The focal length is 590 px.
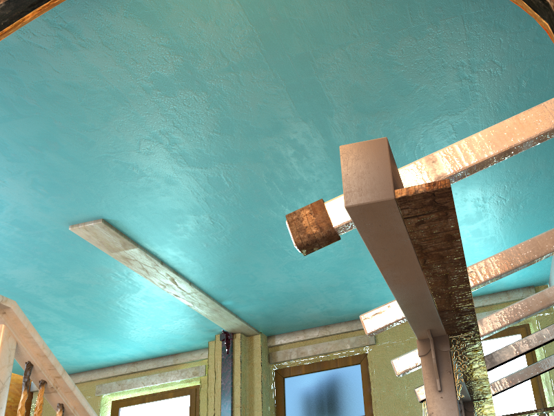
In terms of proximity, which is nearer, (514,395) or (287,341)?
(514,395)

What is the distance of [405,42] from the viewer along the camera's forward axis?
418 centimetres

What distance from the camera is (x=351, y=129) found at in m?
5.02

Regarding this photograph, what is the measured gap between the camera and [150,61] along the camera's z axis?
4.40 metres

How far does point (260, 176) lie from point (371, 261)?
7.56 ft

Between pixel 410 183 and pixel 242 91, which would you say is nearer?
pixel 410 183

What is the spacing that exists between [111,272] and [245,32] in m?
3.97

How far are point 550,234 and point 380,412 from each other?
18.6 ft

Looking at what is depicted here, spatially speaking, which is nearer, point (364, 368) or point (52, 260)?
point (52, 260)

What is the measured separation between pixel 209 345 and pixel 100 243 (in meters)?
3.52

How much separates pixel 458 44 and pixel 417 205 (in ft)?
8.53

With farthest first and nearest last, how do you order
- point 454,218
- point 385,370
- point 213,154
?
1. point 385,370
2. point 213,154
3. point 454,218

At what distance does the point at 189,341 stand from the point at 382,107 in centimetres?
589

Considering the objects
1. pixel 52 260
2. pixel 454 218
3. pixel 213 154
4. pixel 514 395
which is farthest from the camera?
pixel 514 395

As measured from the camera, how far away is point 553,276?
24.8ft

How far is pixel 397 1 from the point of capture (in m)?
3.88

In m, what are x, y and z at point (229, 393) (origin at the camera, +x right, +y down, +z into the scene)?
(-0.64, 2.68, 8.68)

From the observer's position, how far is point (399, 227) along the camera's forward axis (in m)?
2.13

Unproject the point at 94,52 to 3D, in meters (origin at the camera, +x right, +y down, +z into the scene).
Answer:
(-1.17, -1.00, 4.34)

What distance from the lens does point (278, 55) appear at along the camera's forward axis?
4321 millimetres

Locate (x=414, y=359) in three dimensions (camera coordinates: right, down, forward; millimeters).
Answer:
(1070, 1173, 4403)

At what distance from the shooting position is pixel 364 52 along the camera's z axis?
428cm

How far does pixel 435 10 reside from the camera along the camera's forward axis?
393 cm
